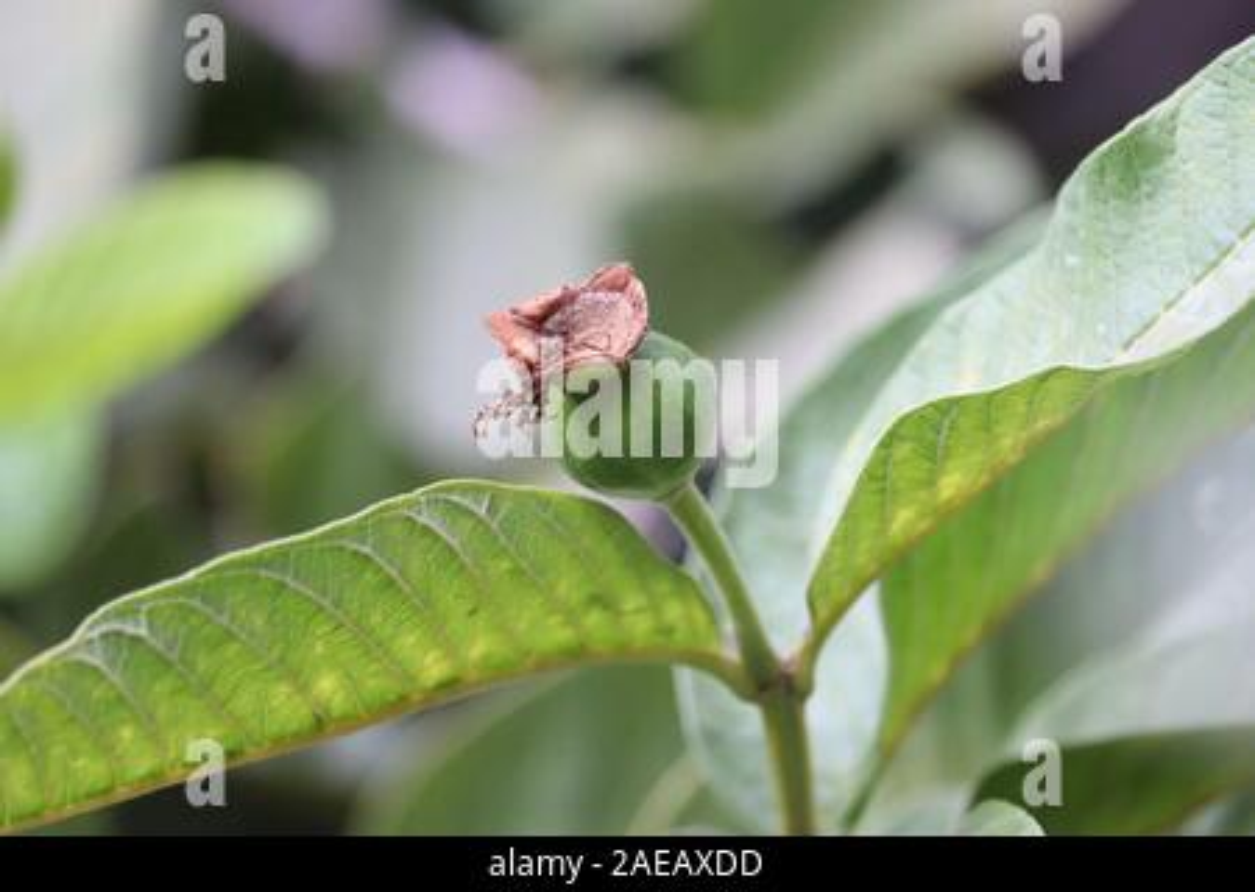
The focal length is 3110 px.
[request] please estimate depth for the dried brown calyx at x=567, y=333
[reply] 0.343 m
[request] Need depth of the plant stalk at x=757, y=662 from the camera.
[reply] 0.370 m
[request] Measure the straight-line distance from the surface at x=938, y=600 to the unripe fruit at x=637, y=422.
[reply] 0.075 m
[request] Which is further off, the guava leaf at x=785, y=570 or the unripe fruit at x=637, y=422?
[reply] the guava leaf
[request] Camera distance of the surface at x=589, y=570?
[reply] 0.364 m
